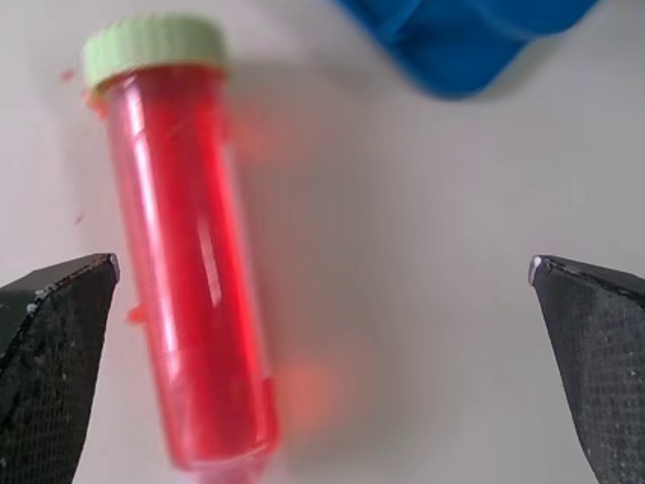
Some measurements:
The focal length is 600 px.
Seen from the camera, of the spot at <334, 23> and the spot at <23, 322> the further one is the spot at <334, 23>.
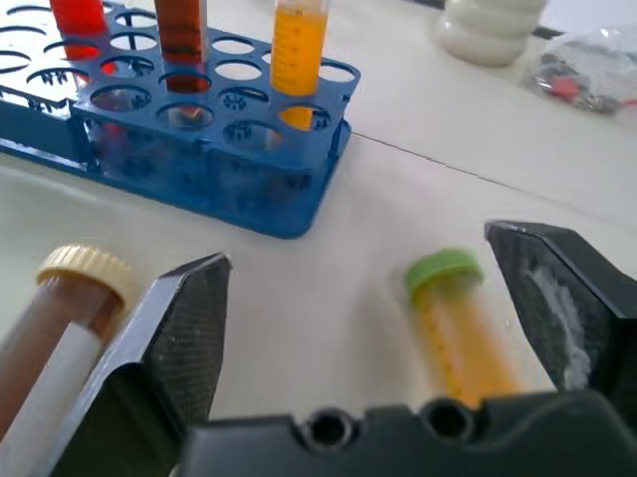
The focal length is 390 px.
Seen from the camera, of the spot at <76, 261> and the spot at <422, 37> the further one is the spot at <422, 37>.
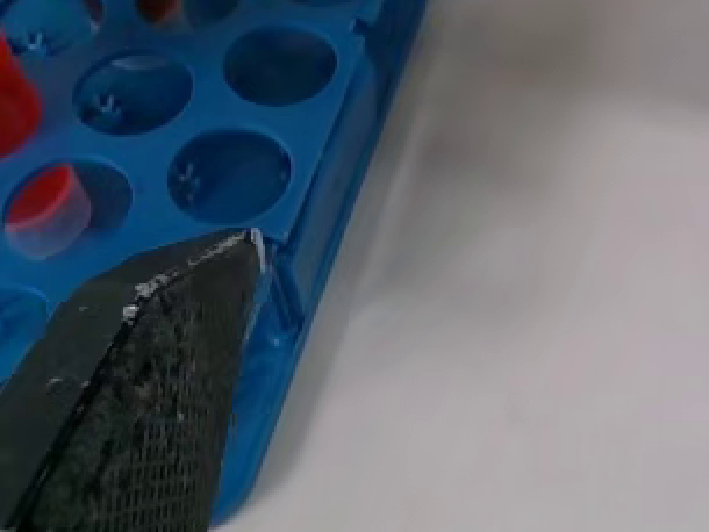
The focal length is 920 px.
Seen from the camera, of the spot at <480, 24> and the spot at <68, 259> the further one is the spot at <480, 24>.
